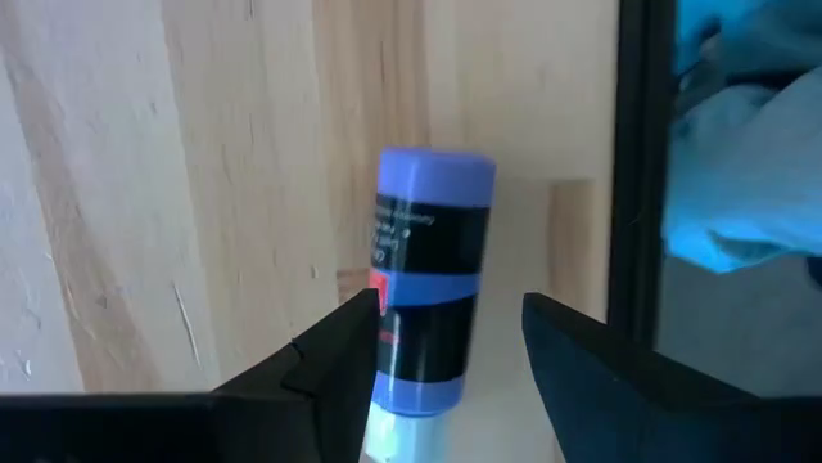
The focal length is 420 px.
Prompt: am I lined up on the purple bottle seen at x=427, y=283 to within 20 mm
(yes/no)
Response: yes

